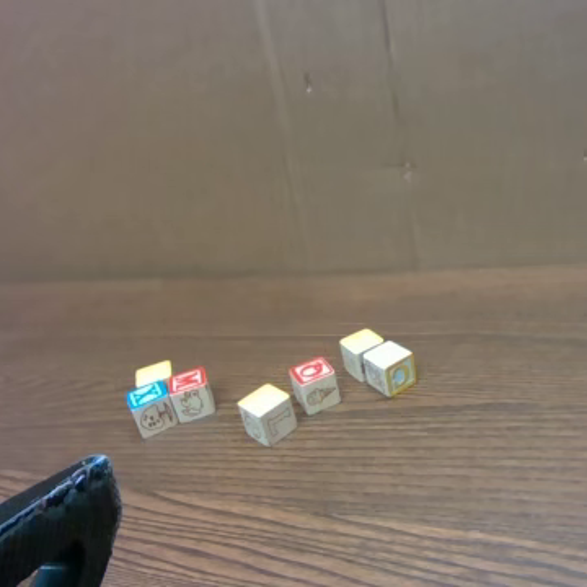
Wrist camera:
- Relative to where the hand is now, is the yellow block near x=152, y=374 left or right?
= left
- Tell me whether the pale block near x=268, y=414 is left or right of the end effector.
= left
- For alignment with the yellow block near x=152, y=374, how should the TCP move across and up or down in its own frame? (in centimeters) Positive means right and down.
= (-19.4, 18.7)
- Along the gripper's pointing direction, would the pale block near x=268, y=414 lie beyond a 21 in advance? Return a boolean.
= False
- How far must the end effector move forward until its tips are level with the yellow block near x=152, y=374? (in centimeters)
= 31.8
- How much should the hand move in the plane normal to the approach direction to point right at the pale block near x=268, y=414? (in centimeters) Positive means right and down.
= (-7.7, 17.3)
